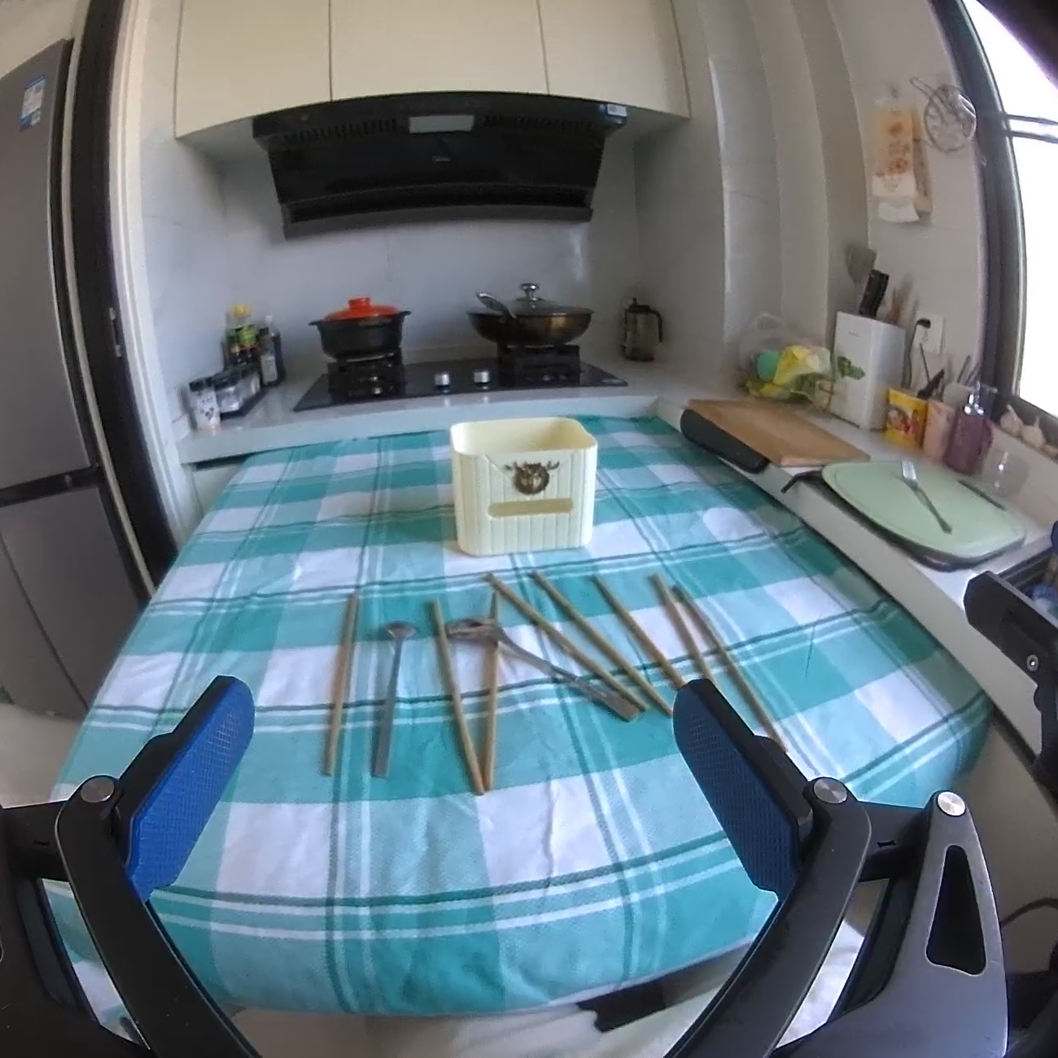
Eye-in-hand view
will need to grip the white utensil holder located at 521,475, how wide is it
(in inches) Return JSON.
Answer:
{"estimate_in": 6.2}
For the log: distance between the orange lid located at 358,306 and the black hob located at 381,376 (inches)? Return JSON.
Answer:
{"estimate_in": 7.3}
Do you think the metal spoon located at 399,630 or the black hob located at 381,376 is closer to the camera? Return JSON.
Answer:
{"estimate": "metal spoon"}
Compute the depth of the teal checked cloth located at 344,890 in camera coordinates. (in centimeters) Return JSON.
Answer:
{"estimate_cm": 24.4}
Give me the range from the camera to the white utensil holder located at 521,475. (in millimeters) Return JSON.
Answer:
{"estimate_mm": 533}
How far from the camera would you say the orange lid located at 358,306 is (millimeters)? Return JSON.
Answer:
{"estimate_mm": 1106}
